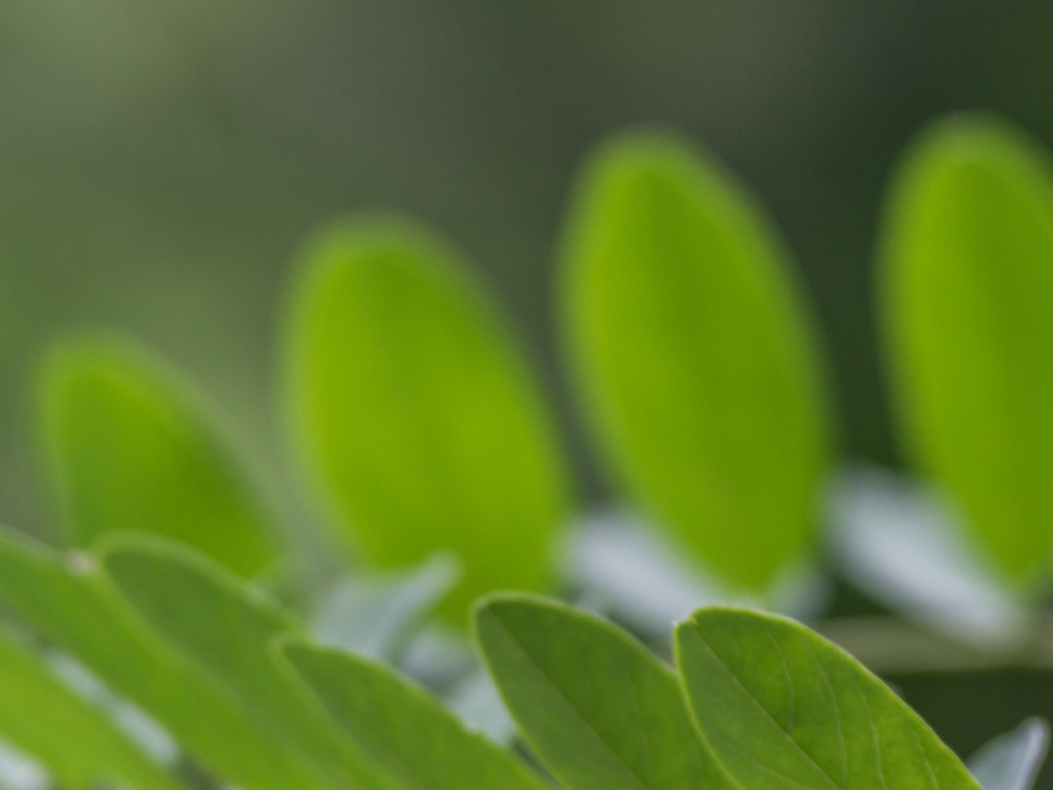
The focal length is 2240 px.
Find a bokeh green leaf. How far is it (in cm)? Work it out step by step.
Location: (998, 339)
Endpoints: (965, 120), (1037, 570)
Size in pixels = sqrt((1037 - 965)^2 + (570 - 120)^2) = 456 px
Actual size ≈ 3.6 cm
Distance from the camera = focal length * actual size / size in pixels = 2240 * 3.6 / 456 = 17.7 cm
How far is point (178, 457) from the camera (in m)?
0.169
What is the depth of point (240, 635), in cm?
12.5
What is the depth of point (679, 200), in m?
0.171
